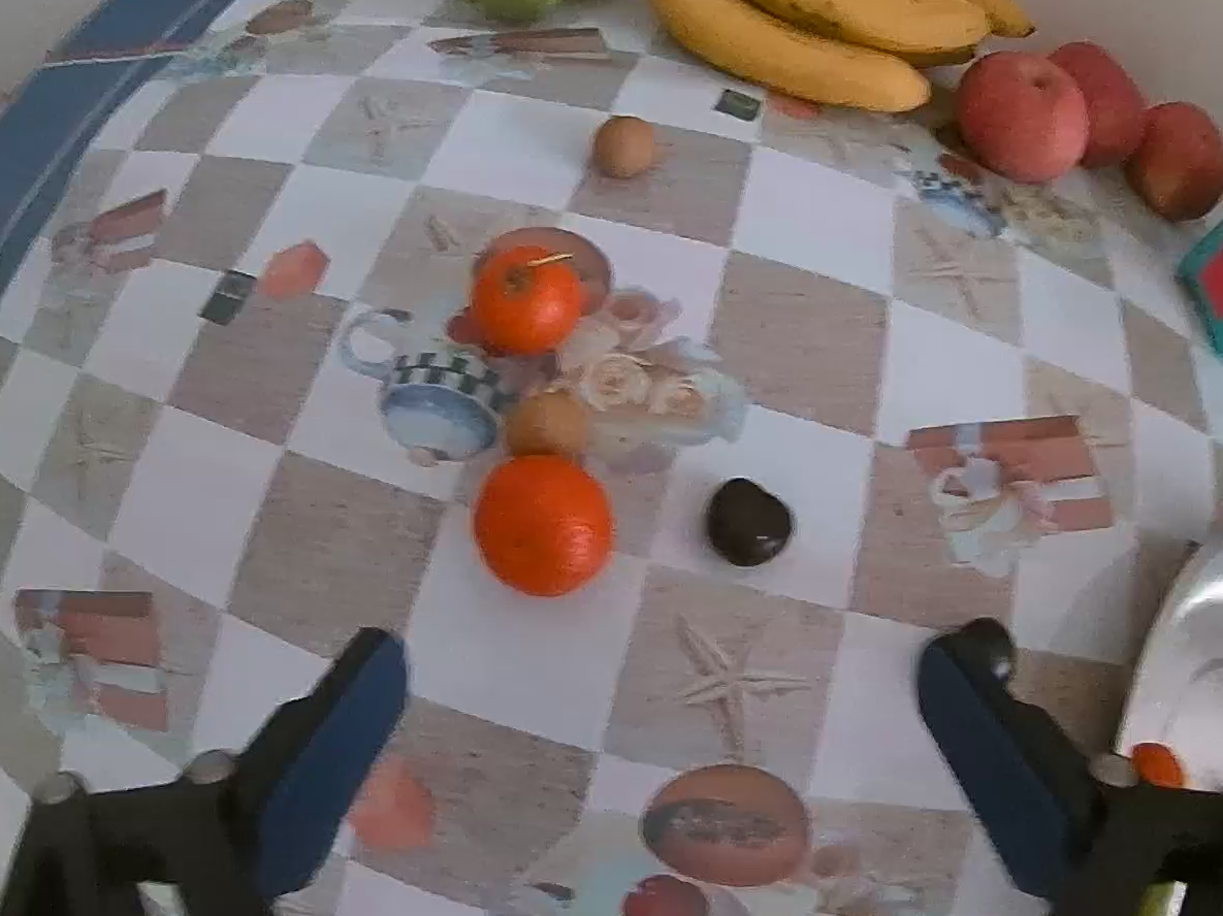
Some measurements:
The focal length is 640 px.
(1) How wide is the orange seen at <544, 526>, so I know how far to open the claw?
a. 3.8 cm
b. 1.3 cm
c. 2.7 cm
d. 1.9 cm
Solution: a
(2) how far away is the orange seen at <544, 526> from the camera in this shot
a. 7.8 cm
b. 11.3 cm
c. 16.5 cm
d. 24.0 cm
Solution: c
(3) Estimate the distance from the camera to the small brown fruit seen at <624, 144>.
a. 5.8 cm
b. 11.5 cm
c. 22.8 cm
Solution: c
